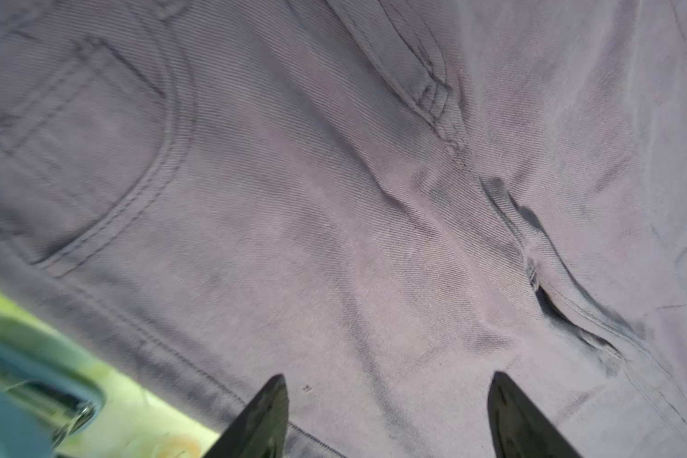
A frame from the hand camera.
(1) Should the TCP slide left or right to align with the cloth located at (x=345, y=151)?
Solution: Left
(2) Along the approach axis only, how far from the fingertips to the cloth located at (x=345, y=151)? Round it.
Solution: 10 cm
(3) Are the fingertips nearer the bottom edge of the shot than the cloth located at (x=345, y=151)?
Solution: Yes
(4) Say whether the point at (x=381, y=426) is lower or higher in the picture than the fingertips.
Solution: Lower
